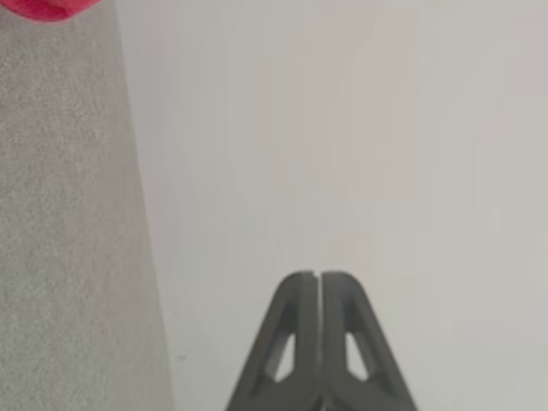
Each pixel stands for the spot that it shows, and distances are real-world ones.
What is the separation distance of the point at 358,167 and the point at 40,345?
425 mm

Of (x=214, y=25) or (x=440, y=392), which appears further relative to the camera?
(x=440, y=392)

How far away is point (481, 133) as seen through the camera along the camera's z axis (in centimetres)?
63.0

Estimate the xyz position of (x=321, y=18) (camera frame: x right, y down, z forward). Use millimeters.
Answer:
(43, -169, 598)

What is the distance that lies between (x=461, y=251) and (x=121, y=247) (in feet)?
1.35

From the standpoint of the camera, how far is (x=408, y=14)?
23.03 inches

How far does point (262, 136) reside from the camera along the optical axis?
0.66 meters

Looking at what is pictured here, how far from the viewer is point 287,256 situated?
2.378 feet

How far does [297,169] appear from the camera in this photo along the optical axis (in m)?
0.68

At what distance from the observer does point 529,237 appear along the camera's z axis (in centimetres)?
67.6

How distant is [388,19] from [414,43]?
0.105 feet

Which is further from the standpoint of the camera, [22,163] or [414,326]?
[414,326]

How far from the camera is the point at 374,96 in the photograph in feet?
2.06

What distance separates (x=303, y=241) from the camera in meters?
0.72

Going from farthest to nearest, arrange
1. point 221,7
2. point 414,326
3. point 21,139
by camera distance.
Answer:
point 414,326
point 221,7
point 21,139

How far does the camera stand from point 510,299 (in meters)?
0.71

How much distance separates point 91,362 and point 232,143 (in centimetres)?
35.9

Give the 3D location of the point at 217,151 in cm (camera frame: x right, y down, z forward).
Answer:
(-5.6, -5.5, 68.0)

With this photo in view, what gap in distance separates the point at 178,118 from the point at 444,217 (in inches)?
11.18

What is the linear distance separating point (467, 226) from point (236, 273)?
25.5 cm

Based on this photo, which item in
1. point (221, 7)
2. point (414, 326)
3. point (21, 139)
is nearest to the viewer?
point (21, 139)

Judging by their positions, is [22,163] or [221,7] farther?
[221,7]

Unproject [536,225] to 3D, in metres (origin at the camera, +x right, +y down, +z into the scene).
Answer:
(0.267, 0.020, 0.668)
